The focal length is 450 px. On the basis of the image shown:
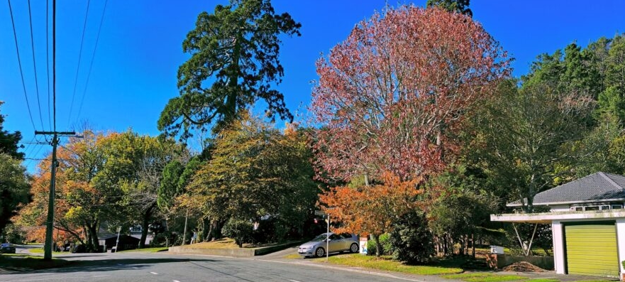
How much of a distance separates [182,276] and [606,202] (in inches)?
918

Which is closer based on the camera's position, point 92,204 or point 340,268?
point 340,268

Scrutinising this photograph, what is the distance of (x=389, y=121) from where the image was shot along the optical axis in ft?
79.6

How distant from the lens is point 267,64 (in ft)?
158

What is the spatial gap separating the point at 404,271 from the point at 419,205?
10.6 ft

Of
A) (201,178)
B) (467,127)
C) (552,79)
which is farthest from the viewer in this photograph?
(552,79)

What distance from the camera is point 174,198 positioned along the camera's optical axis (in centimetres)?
4397

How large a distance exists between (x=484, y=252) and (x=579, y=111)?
41.8ft

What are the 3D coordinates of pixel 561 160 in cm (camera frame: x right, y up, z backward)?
(1632, -125, -2882)

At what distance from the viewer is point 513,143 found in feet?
94.1

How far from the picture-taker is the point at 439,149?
2379 centimetres

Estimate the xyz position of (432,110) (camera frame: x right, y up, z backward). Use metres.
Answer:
(6.38, 1.62, -23.73)

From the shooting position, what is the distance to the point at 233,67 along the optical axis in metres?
45.1

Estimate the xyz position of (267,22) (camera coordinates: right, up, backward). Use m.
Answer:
(-4.55, 12.15, -46.69)

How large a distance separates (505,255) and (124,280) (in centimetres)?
1748

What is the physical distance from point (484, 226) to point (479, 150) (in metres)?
6.68

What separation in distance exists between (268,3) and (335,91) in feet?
85.8

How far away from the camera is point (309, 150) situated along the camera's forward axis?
1788 inches

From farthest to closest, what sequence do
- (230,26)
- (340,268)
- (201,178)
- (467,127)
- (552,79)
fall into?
(552,79)
(230,26)
(201,178)
(467,127)
(340,268)

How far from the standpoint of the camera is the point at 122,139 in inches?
2160

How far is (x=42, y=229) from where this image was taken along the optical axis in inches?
2051

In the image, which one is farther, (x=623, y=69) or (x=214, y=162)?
(x=623, y=69)
